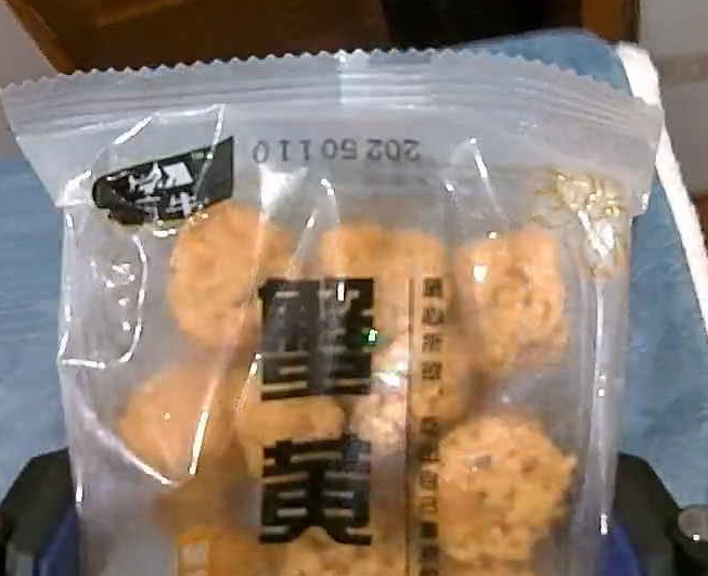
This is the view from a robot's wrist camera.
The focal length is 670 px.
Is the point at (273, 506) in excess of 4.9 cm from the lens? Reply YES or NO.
YES

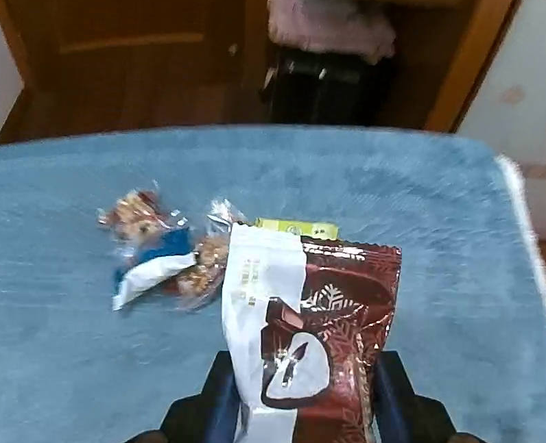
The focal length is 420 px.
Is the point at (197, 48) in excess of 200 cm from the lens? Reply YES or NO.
NO

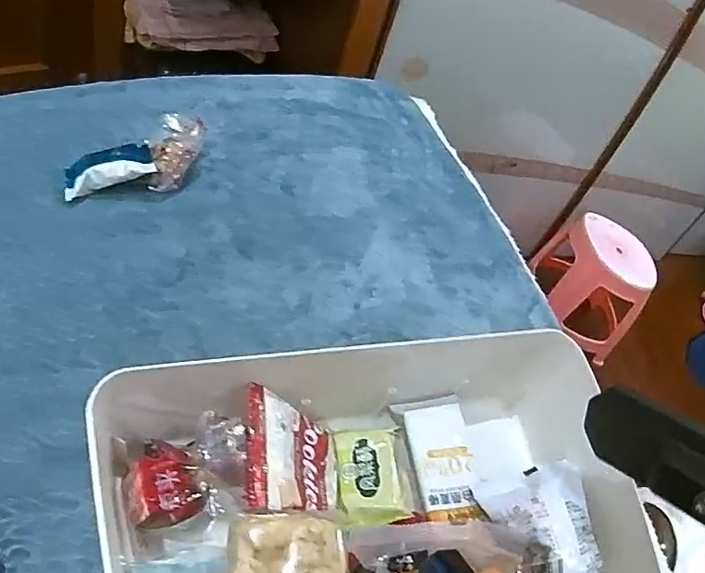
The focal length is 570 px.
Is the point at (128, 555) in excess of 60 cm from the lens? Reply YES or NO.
NO

